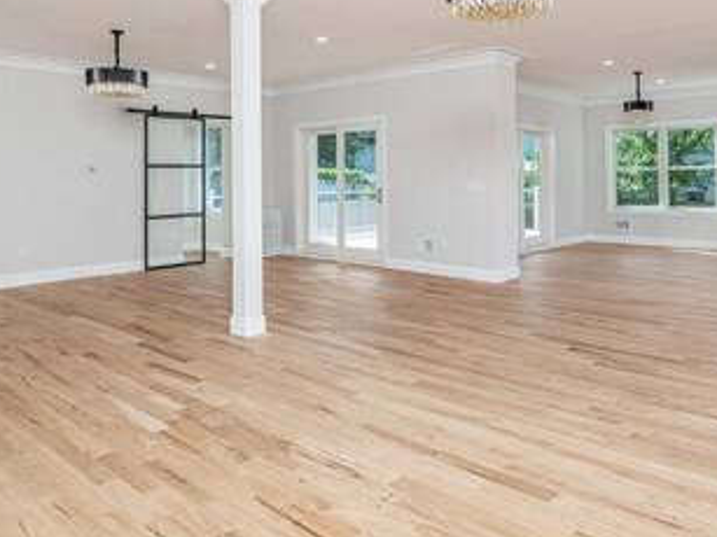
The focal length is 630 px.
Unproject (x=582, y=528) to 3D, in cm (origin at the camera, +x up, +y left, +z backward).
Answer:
(-91, -80, -233)

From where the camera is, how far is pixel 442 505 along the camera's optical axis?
2523 mm

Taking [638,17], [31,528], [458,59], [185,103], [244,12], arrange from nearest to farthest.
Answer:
1. [31,528]
2. [244,12]
3. [638,17]
4. [458,59]
5. [185,103]

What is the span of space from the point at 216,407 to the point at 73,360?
1526 millimetres

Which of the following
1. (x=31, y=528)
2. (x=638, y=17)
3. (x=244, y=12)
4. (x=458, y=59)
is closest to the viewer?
(x=31, y=528)

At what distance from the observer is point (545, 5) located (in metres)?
2.91

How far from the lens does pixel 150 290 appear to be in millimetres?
7192

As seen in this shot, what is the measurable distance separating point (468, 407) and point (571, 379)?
2.77 ft

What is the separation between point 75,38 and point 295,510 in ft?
18.7

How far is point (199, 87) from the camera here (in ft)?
29.4

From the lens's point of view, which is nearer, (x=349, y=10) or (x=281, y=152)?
(x=349, y=10)

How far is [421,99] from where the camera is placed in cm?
790

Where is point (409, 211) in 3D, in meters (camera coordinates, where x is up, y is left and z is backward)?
(0.80, -0.69, -8.28)

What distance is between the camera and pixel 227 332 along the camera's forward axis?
5.25 metres

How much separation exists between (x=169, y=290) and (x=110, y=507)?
4.82 meters

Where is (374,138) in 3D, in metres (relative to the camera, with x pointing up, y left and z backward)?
(1.85, -0.24, -8.64)

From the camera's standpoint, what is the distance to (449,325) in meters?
5.39

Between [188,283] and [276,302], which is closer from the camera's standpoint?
[276,302]

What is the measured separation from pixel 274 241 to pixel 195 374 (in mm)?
5891

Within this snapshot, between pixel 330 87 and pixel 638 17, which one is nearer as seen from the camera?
pixel 638 17

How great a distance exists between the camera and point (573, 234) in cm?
1090

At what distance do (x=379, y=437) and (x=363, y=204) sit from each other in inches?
243

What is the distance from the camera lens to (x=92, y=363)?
4457 mm
